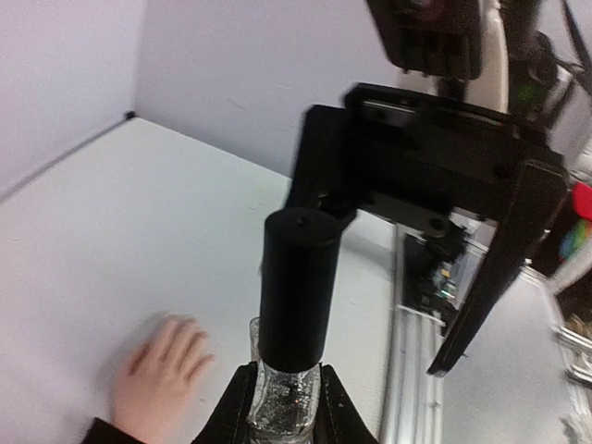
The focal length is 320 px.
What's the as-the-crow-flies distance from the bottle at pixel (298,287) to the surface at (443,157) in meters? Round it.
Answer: 0.10 m
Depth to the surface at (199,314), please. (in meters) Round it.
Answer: 0.40 m
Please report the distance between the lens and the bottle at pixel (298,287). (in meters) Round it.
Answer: 0.06 m
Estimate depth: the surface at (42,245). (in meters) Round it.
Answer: 0.39 m
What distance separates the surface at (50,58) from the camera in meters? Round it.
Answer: 0.41 m
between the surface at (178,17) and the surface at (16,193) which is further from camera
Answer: The surface at (178,17)
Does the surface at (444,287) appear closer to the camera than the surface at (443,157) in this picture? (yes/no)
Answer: No
